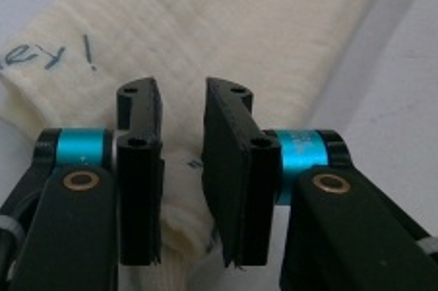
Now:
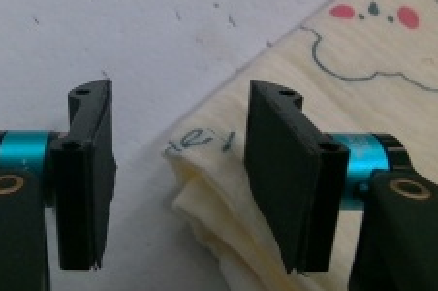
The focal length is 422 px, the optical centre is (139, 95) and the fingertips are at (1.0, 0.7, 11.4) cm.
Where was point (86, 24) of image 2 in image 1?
out of view
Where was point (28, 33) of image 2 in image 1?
out of view
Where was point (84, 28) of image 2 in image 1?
out of view
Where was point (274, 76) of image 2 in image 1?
out of view
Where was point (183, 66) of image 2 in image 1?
out of view
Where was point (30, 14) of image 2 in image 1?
out of view
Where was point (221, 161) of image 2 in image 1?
[42, 80]
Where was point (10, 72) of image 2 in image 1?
out of view
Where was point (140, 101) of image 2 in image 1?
out of view
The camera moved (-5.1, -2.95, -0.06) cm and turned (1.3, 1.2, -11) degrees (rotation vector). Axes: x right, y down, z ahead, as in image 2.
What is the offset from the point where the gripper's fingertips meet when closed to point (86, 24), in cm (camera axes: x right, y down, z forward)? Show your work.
Match in image 1: out of view, so can't triangulate
Estimated depth ≈ 15.1 cm
Right of the camera = (x − centre x) × depth ÷ focal length = (86 − 139) × 15.1 ÷ 422 = -1.9 cm
Down from the camera = (y − centre y) × depth ÷ focal length = (24 − 95) × 15.1 ÷ 422 = -2.5 cm
Offset = (right, down, depth) − fingertips = (-1.9, -2.5, 15.1) − (1.0, 0.7, 11.4) = (-2.9, -3.2, 3.7) cm
Would closing now pinch that exact spot? no
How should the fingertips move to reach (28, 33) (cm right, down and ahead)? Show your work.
Match in image 1: out of view, so can't triangulate
Estimated depth ≈ 14.5 cm
Right of the camera = (x − centre x) × depth ÷ focal length = (28 − 139) × 14.5 ÷ 422 = -3.8 cm
Down from the camera = (y − centre y) × depth ÷ focal length = (33 − 95) × 14.5 ÷ 422 = -2.1 cm
Offset = (right, down, depth) − fingertips = (-3.8, -2.1, 14.5) − (1.0, 0.7, 11.4) = (-4.8, -2.8, 3.1) cm
Would closing now pinch that exact spot? no
